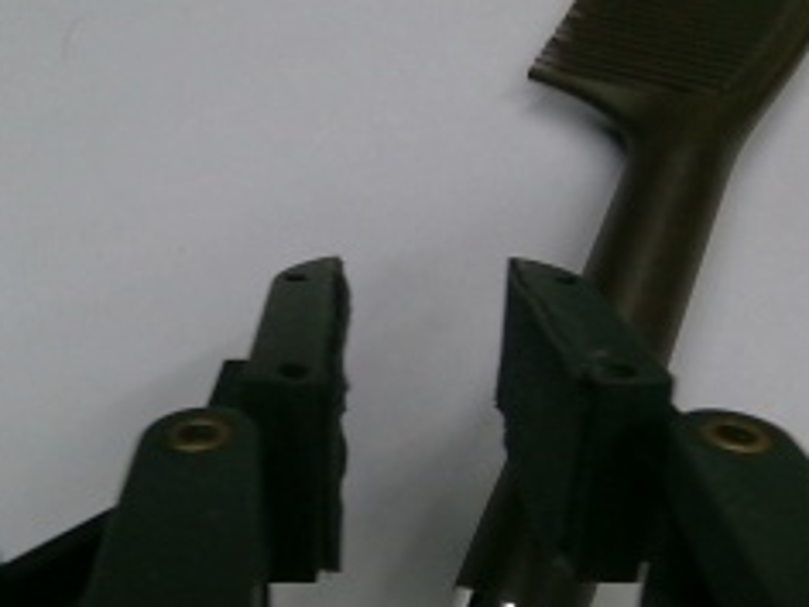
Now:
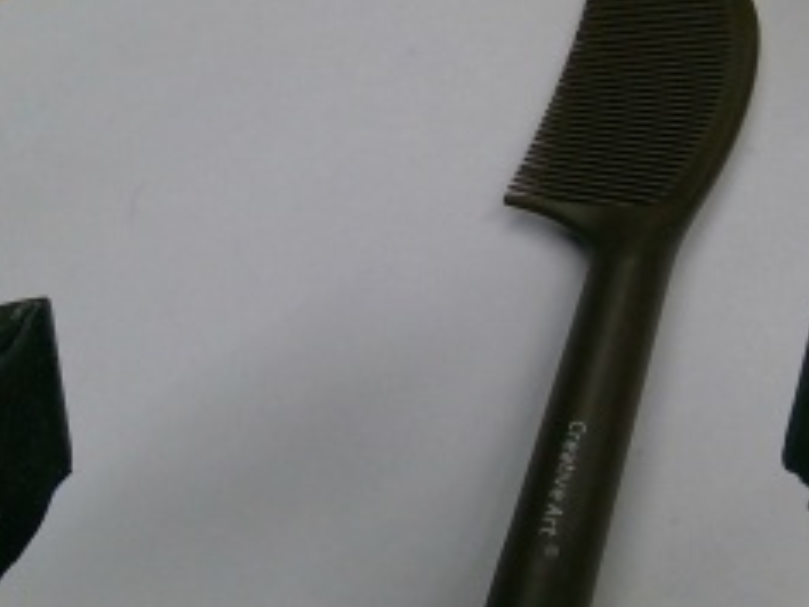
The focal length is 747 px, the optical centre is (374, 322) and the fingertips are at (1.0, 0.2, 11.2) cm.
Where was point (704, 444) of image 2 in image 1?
[751, 383]
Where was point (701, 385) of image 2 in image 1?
[751, 314]
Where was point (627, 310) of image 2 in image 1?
[675, 211]
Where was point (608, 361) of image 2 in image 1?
[648, 271]
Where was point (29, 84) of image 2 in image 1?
out of view
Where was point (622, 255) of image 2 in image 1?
[672, 146]
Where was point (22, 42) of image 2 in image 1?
out of view
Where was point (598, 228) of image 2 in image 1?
[642, 116]
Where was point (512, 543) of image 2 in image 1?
[505, 484]
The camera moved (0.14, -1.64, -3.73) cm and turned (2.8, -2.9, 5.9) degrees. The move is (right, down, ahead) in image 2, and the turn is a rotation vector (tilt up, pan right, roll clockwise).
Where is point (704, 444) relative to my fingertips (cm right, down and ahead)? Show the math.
Same point in image 1: (751, 383)
Lens distortion: small
With the camera's turn undone = (751, 383) rotated by (-2.8, 2.9, -5.9) degrees = (808, 380)
Disparity in x = 808 − 704 = 104 px
Pixels from centre = 808 − 374 = 434 px
Depth = (focal length × move right − pixels from centre × move ahead) / disparity = (747 × 0.14 − 434 × (-3.73)) / 104 = (104.58 − (-1618.82)) / 104 = 1723.4 / 104 = 16.6 cm
Right of the camera = (x − centre x) × depth / focal length = (704 − 374) × 16.6 / 747 = 7.3 cm
Down from the camera = (y − centre y) × depth / focal length = (444 − 322) × 16.6 / 747 = 2.7 cm
From the fingertips = (right, down, depth) − fingertips = (7.3, 2.7, 16.6) − (1.0, 0.2, 11.2) = (6.3, 2.5, 5.4) cm
Between the fingers? no
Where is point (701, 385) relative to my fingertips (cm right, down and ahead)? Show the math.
Same point in image 1: (751, 314)
Lens distortion: small
With the camera's turn undone = (751, 314) rotated by (-2.8, 2.9, -5.9) degrees = (798, 309)
Disparity in x = 798 − 701 = 97 px
Pixels from centre = 798 − 374 = 424 px
Depth = (focal length × move right − pixels from centre × move ahead) / disparity = (747 × 0.14 − 424 × (-3.73)) / 97 = (104.58 − (-1581.52)) / 97 = 1686.1 / 97 = 17.4 cm
Right of the camera = (x − centre x) × depth / focal length = (701 − 374) × 17.4 / 747 = 7.6 cm
Down from the camera = (y − centre y) × depth / focal length = (385 − 322) × 17.4 / 747 = 1.5 cm
From the fingertips = (right, down, depth) − fingertips = (7.6, 1.5, 17.4) − (1.0, 0.2, 11.2) = (6.6, 1.3, 6.2) cm
Between the fingers? no
